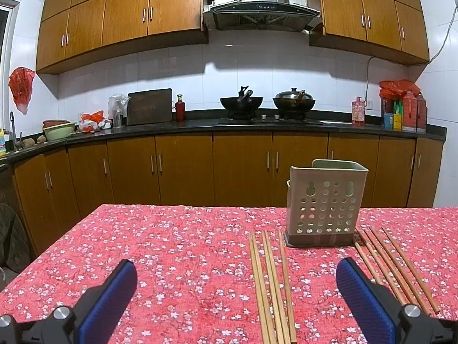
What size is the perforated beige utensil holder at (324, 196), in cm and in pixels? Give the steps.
True span: about 15.8 cm
Edges: (324, 246), (328, 159)
Span in pixels = sqrt((328 - 324)^2 + (246 - 159)^2) = 87 px
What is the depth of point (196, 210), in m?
0.555
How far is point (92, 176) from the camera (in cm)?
155.1
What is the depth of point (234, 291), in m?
0.309
